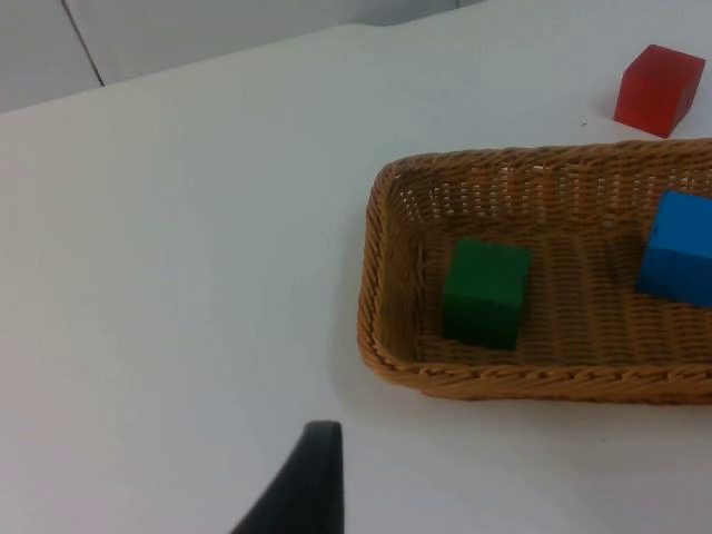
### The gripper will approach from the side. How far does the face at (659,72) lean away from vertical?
89 degrees

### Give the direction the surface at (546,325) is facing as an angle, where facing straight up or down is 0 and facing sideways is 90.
0 degrees

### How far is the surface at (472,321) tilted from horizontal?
90 degrees

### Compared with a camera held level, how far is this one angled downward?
49 degrees

